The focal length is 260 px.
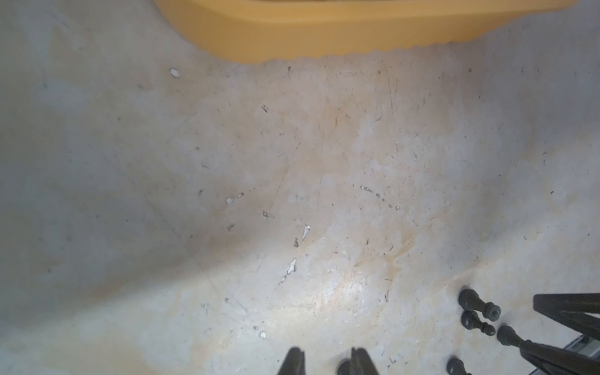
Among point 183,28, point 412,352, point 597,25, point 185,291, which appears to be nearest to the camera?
point 183,28

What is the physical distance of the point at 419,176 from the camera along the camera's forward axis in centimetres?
18.2

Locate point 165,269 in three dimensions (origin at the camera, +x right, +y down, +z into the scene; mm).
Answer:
(-69, 40, 136)

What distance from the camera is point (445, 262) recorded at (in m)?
0.193

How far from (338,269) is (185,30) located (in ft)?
0.470

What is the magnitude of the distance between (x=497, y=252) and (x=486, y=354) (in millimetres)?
89

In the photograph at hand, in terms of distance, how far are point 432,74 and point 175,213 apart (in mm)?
186

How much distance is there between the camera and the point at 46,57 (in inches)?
4.78

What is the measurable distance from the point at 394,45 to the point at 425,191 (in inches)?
3.71

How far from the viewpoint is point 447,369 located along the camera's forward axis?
19.8cm

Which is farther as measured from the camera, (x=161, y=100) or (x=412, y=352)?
(x=412, y=352)

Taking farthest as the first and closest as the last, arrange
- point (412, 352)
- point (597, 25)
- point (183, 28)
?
1. point (597, 25)
2. point (412, 352)
3. point (183, 28)

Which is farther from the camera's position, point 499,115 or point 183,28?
point 499,115

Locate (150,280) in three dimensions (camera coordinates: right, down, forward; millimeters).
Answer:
(-76, 45, 134)

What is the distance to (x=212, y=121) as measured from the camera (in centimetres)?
14.1

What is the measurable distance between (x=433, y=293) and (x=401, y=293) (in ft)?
0.102

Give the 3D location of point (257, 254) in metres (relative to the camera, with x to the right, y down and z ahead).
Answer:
(-0.024, 0.037, 0.150)

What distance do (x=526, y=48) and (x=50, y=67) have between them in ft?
1.027

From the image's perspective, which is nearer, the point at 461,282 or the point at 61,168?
the point at 61,168

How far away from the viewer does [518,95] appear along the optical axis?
20.9 centimetres

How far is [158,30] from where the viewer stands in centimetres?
13.3

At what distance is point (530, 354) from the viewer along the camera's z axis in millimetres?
135

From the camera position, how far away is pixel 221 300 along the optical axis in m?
0.145
